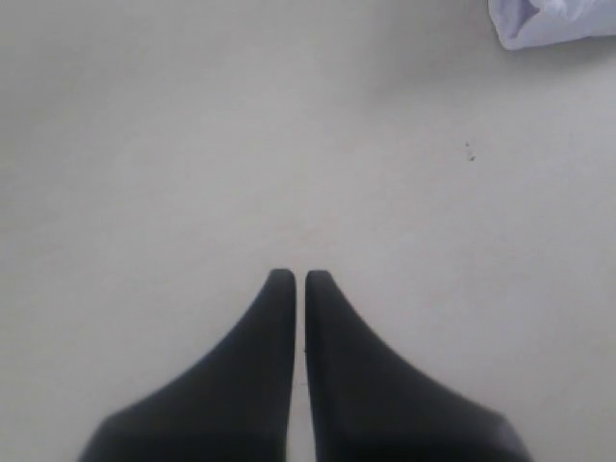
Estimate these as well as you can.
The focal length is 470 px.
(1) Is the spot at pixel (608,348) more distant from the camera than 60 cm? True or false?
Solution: false
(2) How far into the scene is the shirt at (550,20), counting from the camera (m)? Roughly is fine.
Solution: 0.31 m
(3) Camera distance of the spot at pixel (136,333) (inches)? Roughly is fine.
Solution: 10 in
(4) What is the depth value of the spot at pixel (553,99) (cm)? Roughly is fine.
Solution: 30 cm
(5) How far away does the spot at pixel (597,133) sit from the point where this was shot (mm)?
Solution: 299 mm
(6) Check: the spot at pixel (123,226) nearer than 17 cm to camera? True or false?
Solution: false
